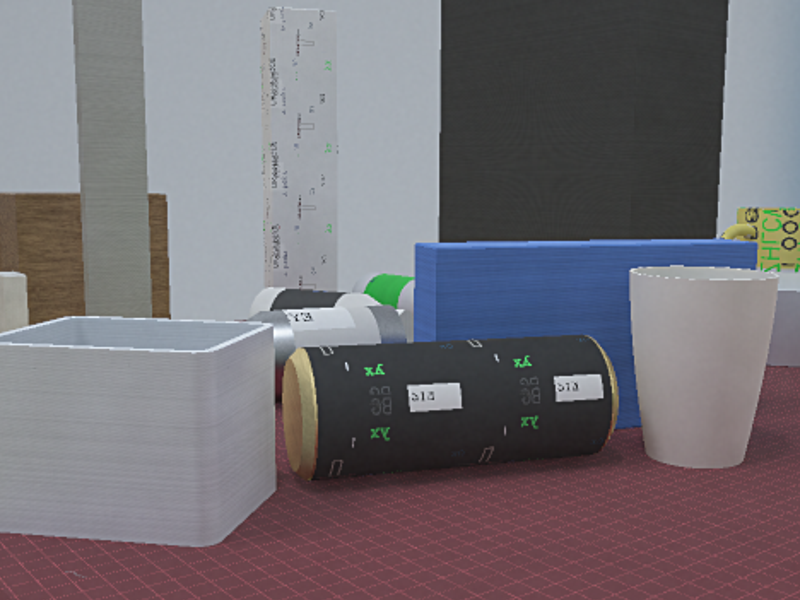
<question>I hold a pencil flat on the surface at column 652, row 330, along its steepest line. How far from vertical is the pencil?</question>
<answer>6 deg</answer>
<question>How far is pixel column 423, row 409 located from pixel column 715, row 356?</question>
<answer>0.12 metres</answer>
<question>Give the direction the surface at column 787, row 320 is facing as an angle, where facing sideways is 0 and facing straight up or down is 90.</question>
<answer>0 deg</answer>
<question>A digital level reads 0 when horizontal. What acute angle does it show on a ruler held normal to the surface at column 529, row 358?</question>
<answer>53 deg</answer>
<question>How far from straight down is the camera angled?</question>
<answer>83 deg</answer>
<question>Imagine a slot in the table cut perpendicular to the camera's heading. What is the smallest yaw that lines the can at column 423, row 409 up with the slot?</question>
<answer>16 deg</answer>
